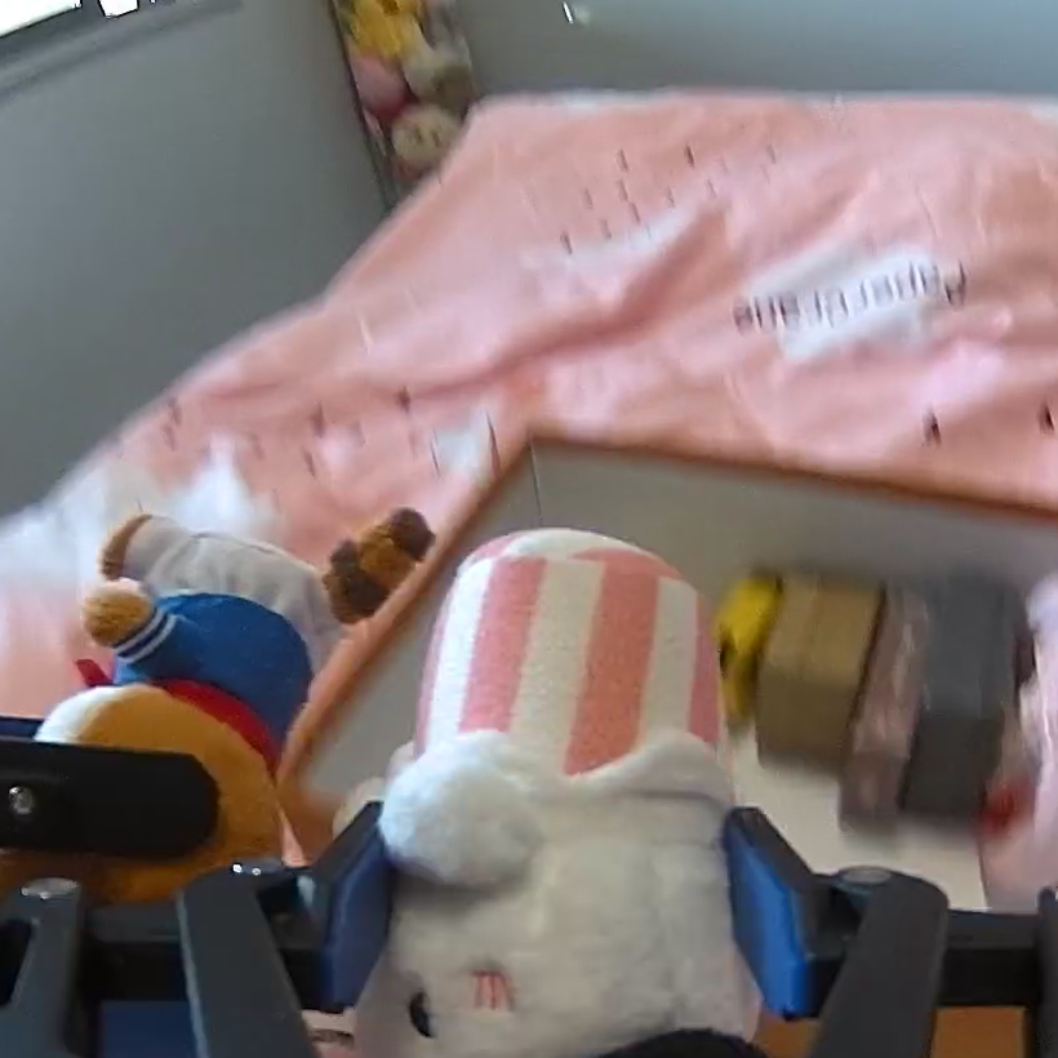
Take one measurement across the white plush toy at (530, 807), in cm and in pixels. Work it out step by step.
Real size ≈ 4.9 cm
Edge pixels: (382, 804), (725, 812)
Apparent size = sqrt((725 - 382)^2 + (812 - 804)^2) = 343 px
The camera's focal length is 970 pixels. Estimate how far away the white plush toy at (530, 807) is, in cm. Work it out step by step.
Distance from the camera = focal length * real size / apparent size = 970 * 4.9 / 343 = 13.9 cm
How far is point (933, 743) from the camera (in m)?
0.359
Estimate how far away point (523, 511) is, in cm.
45.7
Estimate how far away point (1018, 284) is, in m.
0.614
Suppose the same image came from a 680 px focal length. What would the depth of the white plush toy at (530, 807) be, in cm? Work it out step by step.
Distance from the camera = focal length * real size / apparent size = 680 * 4.9 / 343 = 9.7 cm
